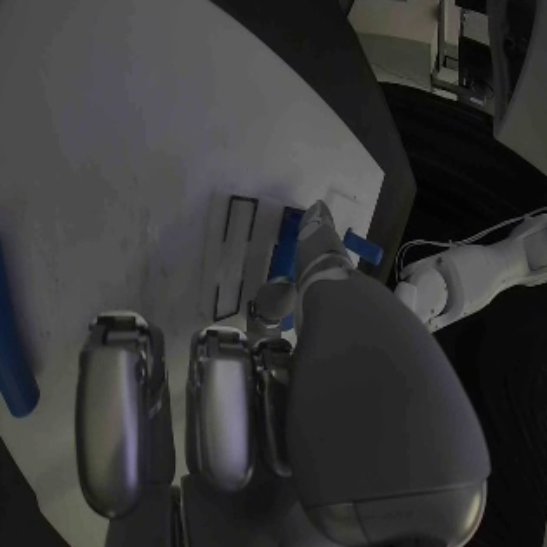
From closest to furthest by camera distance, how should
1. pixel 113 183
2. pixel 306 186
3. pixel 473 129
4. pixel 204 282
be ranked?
pixel 113 183
pixel 204 282
pixel 306 186
pixel 473 129

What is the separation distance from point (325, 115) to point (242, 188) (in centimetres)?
9.0

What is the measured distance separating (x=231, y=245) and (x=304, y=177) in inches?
2.91

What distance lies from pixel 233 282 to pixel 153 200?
0.06m

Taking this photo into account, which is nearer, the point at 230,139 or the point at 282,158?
the point at 230,139

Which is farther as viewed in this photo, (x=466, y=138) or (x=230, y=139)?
(x=466, y=138)

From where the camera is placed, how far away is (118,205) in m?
0.08

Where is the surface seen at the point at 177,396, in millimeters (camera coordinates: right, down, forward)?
(-60, 59, 130)

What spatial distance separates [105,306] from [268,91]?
0.12m

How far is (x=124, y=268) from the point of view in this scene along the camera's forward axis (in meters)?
0.09

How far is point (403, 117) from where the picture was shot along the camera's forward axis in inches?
39.91

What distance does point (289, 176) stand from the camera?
0.508 feet

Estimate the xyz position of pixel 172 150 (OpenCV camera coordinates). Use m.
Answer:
(-0.043, -0.042, 0.092)

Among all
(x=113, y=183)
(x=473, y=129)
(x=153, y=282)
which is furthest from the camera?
(x=473, y=129)

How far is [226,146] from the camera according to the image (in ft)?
0.37

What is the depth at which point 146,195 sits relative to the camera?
88 mm

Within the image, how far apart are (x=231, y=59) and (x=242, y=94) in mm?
15

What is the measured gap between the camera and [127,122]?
0.241 ft

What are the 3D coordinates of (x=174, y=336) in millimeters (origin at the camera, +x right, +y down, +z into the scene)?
(-53, 25, 118)

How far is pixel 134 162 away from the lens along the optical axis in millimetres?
81

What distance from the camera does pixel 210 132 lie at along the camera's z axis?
103mm

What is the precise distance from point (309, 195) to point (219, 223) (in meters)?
0.09
